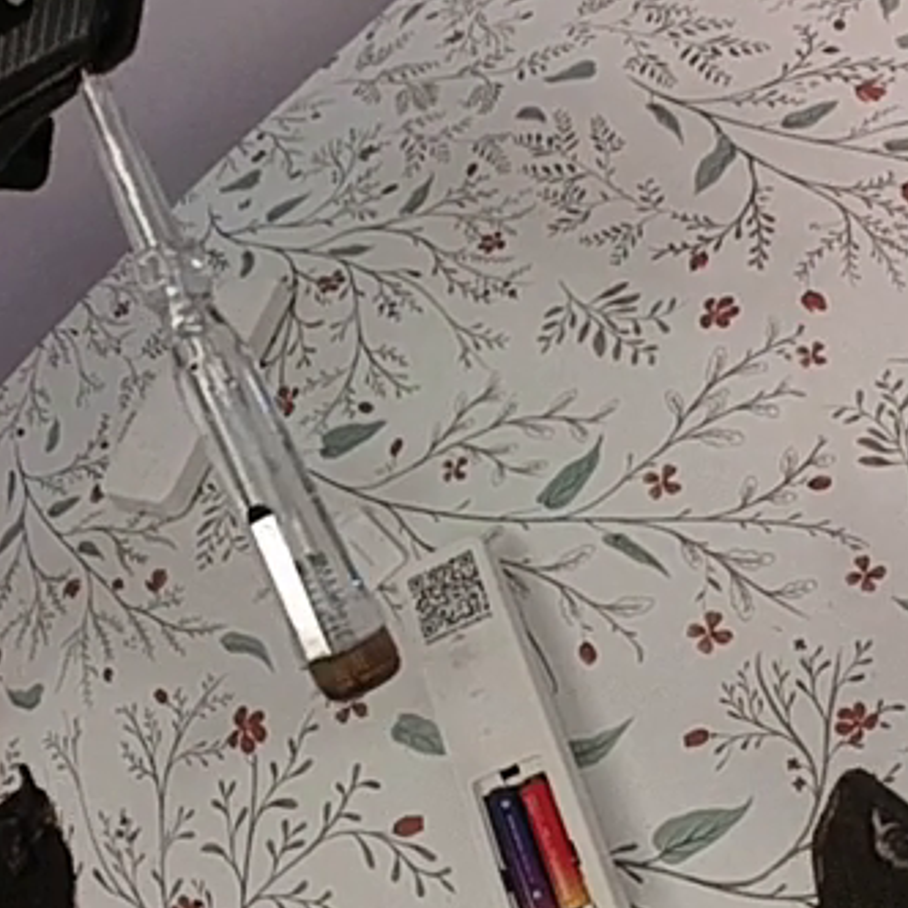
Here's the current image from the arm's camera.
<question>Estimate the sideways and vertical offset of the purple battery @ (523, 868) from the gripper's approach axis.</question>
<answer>2.7 cm right and 15.0 cm down.</answer>
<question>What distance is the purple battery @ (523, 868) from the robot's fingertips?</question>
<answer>About 18.1 cm.</answer>
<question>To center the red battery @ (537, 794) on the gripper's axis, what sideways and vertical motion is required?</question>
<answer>3.2 cm right and 14.0 cm down.</answer>
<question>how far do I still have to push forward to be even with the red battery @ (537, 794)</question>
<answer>About 11.7 cm.</answer>
